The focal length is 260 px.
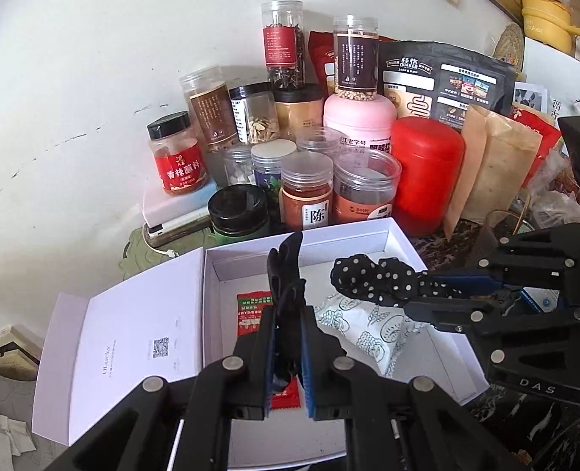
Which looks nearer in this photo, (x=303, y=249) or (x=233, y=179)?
(x=303, y=249)

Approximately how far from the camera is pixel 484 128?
225mm

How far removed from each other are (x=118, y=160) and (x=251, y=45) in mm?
267

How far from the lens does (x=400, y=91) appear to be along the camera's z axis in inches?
13.40

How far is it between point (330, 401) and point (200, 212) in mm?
353

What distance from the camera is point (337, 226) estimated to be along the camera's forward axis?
0.298m

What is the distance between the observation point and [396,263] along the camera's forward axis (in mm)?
153

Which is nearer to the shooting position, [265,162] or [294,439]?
[294,439]

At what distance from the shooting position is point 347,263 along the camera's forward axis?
163 millimetres

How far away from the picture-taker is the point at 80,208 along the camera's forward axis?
32.7 cm

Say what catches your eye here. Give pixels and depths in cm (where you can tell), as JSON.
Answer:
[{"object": "white patterned pouch", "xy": [361, 325], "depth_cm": 21.7}, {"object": "red canister", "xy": [427, 172], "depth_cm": 28.6}, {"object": "open white box", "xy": [309, 240]}, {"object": "box lid", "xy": [122, 342], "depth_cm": 22.0}]

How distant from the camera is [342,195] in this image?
307 millimetres

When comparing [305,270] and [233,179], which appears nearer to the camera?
[305,270]

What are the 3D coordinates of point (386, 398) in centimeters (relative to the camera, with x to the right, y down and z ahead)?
(2.9, 4.9, 6.4)

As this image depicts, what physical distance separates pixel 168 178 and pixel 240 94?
14.9 cm

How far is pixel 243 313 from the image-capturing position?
27.2 cm

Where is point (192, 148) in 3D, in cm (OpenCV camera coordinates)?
(-13.3, -11.9, 32.4)

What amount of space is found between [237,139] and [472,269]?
330 mm
